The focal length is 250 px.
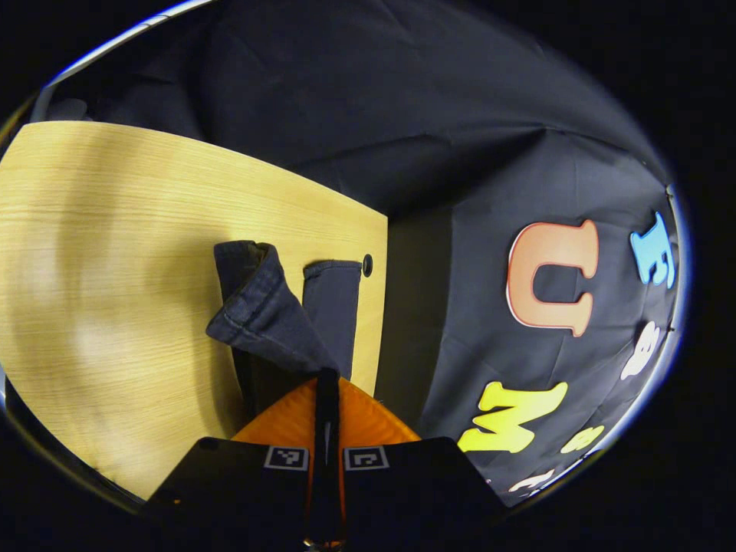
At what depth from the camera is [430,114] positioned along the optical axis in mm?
445

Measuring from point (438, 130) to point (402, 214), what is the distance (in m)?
0.28

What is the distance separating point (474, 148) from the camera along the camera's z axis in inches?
19.16

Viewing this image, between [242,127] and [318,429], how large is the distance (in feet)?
2.49

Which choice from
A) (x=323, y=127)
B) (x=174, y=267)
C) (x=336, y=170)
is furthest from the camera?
(x=336, y=170)

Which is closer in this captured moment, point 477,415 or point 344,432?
point 344,432

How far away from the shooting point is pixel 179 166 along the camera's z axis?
0.497 ft

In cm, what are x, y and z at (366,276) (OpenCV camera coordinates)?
(-0.2, 0.1, 55.3)

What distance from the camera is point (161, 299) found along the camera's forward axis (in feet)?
0.50

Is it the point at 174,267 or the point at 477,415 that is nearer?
the point at 174,267

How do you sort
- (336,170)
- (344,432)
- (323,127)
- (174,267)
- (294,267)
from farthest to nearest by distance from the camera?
1. (336,170)
2. (323,127)
3. (294,267)
4. (174,267)
5. (344,432)

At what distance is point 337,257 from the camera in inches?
16.96

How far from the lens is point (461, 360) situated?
1.858 ft

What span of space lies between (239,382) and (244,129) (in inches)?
27.54

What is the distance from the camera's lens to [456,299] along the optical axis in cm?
56.3

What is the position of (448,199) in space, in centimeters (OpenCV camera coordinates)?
(19.9, -20.7, 54.8)

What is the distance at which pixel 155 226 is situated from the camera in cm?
14.2

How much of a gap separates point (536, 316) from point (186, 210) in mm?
681

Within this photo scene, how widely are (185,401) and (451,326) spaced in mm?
564

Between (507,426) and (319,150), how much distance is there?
1.05 meters

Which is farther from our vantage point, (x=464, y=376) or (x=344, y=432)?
(x=464, y=376)

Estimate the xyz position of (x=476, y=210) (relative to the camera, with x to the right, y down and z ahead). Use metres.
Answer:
(0.259, -0.172, 0.519)

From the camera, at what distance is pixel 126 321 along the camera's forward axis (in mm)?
119
